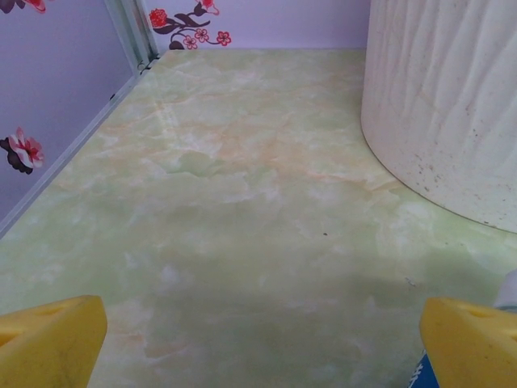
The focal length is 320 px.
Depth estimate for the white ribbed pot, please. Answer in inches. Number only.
7
